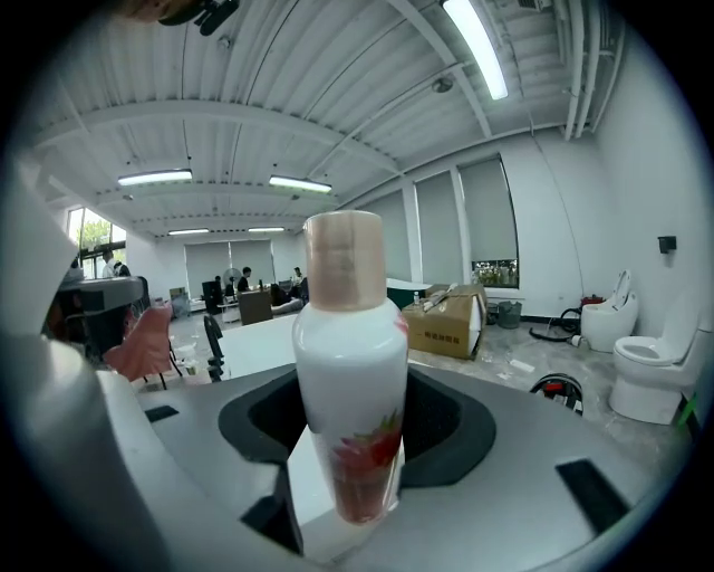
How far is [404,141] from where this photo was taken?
219.9 centimetres

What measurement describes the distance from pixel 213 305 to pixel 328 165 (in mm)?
5360

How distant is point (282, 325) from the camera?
4.623ft

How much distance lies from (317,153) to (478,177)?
2.67 metres

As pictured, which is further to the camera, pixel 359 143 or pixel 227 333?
pixel 359 143

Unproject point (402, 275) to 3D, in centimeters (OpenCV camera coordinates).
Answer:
(94.1, -17.6, 351.2)

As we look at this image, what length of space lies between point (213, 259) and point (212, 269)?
0.37m

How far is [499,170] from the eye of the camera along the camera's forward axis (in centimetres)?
184.9

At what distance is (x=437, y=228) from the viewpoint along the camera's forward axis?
2.82 m

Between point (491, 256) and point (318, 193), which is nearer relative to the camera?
point (491, 256)

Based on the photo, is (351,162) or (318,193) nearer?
(351,162)

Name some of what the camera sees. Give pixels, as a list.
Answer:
- bottle (350,368)

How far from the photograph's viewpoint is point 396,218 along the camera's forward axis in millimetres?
3419

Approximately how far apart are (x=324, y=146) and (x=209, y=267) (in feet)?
18.80

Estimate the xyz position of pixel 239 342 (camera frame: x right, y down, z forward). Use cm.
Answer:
(-88.0, 43.6, 106.6)

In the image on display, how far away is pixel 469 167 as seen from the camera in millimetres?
2204

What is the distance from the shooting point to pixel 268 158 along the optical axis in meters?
2.18

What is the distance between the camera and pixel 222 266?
5.21 meters
